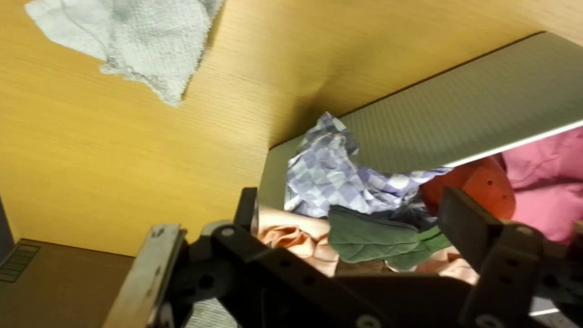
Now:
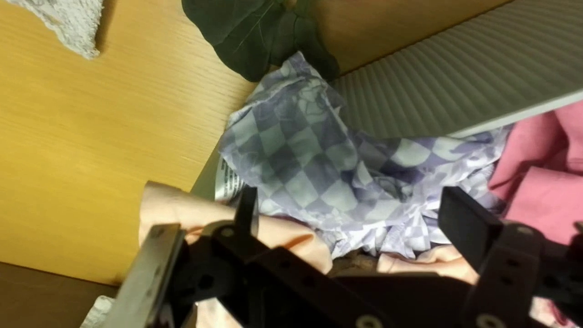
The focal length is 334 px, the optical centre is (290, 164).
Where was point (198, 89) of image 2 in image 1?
[251, 122]
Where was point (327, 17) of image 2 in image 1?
[345, 73]
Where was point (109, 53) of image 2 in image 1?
[189, 101]
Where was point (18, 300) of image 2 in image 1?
[111, 278]
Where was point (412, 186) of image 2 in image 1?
[401, 199]
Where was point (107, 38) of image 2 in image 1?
[188, 92]
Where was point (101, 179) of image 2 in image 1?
[175, 186]
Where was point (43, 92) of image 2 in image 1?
[136, 128]
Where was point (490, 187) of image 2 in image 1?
hidden
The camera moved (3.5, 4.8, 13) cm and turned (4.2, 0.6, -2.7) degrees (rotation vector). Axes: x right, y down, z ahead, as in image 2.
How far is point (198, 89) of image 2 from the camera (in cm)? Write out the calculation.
In image 1: (251, 122)
Lens distortion: small
Without the rotation = (251, 122) rotated by (-4.2, -0.6, 2.7) degrees = (249, 145)
Shift in y = 145 − 89 = 56 px
Pixels from centre = 145 − 164 = -19 px
Depth = (focal length × move down − pixels from centre × move ahead) / shift = (334 × 4.8 − (-19) × 13) / 56 = (1603.2 − (-247)) / 56 = 1850.2 / 56 = 33.0 cm
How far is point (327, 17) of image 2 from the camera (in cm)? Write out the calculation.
In image 1: (345, 73)
Lens distortion: small
Without the rotation = (345, 73) rotated by (-4.2, -0.6, 2.7) degrees = (344, 101)
Shift in y = 101 − 17 = 84 px
Pixels from centre = 101 − 164 = -63 px
Depth = (focal length × move down − pixels from centre × move ahead) / shift = (334 × 4.8 − (-63) × 13) / 84 = (1603.2 − (-819)) / 84 = 2422.2 / 84 = 28.8 cm
